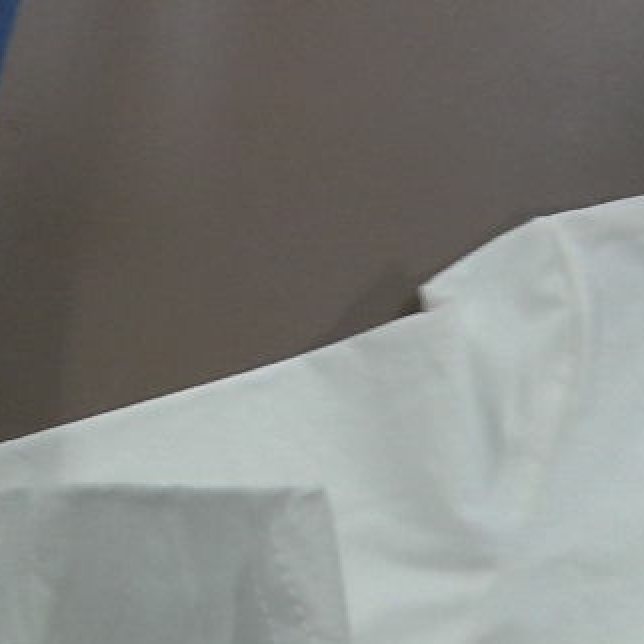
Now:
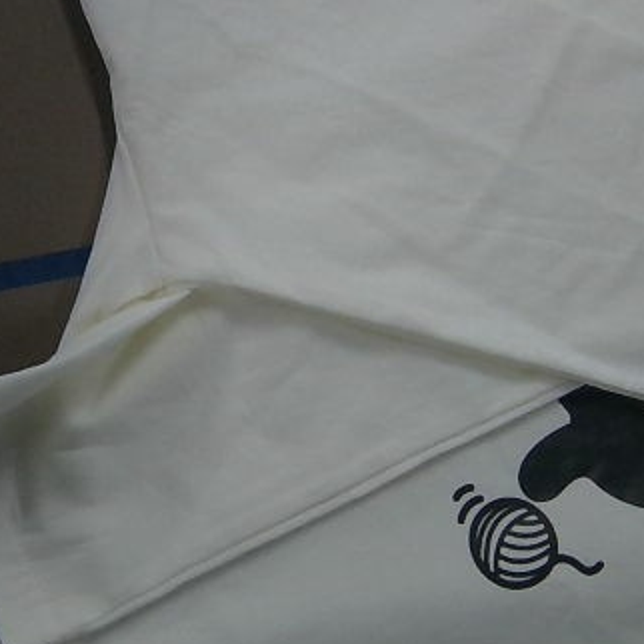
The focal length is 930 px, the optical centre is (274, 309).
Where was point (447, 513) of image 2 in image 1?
out of view
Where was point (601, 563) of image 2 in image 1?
out of view
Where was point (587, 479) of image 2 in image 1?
out of view
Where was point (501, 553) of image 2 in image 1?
out of view
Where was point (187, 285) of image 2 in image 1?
out of view
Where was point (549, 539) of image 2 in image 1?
out of view
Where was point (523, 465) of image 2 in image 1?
out of view
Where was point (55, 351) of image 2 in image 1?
out of view
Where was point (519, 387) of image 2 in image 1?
out of view
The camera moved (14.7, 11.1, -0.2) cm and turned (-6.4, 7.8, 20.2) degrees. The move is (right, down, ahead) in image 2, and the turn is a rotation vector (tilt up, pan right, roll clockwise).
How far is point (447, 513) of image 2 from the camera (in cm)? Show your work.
In image 1: out of view, so can't triangulate
Depth ≈ 32.5 cm
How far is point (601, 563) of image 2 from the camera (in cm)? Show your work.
In image 1: out of view, so can't triangulate
Depth ≈ 32.7 cm
